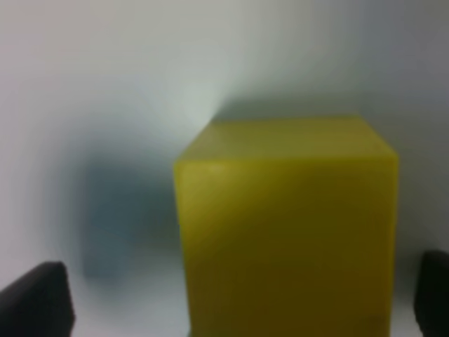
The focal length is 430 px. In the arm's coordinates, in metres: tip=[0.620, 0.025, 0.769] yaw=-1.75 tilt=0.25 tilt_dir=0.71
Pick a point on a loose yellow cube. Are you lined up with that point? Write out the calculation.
Loose yellow cube: at (287, 225)
Where the gripper would land: (234, 275)
Offset right in the picture ≈ 0.014 m
Offset up in the picture ≈ 0.024 m
Picture right, in the arm's axes = (cos(yaw), sin(yaw)) = (cos(-1.75), sin(-1.75)) = (-0.178, -0.984)
Picture up, in the arm's axes = (-sin(yaw), cos(yaw)) = (0.984, -0.178)
Move = offset right * picture right + offset up * picture up = 0.014 * (-0.178, -0.984) + 0.024 * (0.984, -0.178) = (0.021, -0.018) m
Target = tip + move = (0.620, 0.025) + (0.021, -0.018) = (0.641, 0.007) m
Length of the move = sqrt(0.021^2 + (-0.018)^2) = 0.028 m
Lined up (within 0.02 m)? 0.028 >= 0.02, so no
